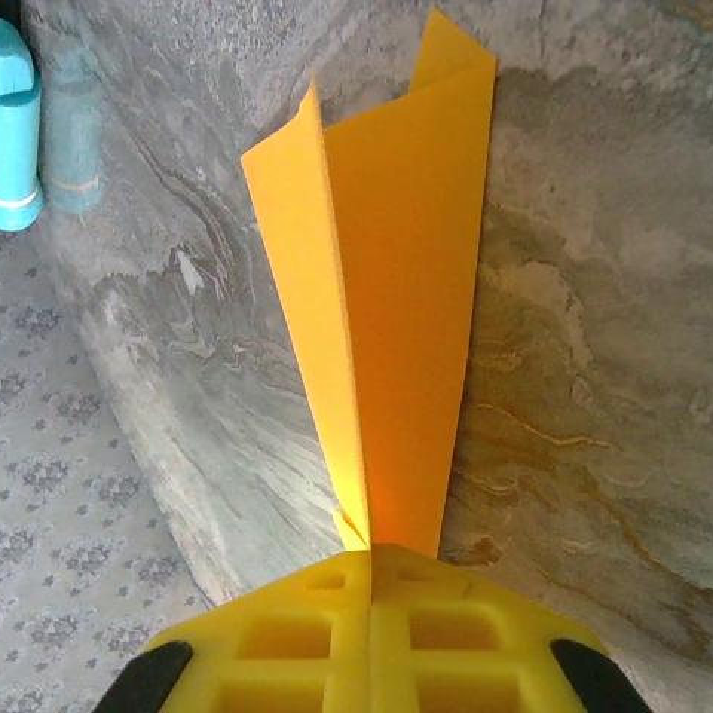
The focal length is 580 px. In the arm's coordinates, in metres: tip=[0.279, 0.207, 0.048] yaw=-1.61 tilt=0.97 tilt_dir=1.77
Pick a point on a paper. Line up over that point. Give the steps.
Paper: pixel (400, 297)
Where the gripper would land: (517, 480)
Error right in the picture ≈ -0.022 m
Error up in the picture ≈ 0.033 m
Picture right, in the arm's axes = (cos(yaw), sin(yaw)) = (cos(-1.61), sin(-1.61)) = (-0.039, -0.999)
Picture up, in the arm's axes = (-sin(yaw), cos(yaw)) = (0.999, -0.039)
Move = error right × picture right + error up × picture up = -0.022 × (-0.039, -0.999) + 0.033 × (0.999, -0.039) = (0.034, 0.021) m
Goal = tip + move = (0.279, 0.207) + (0.034, 0.021) = (0.313, 0.228) m
Length of the move = √(0.034² + 0.021²) = 0.040 m
Lined up to begin with (within 0.02 m)? 0.040 ≥ 0.02, so no
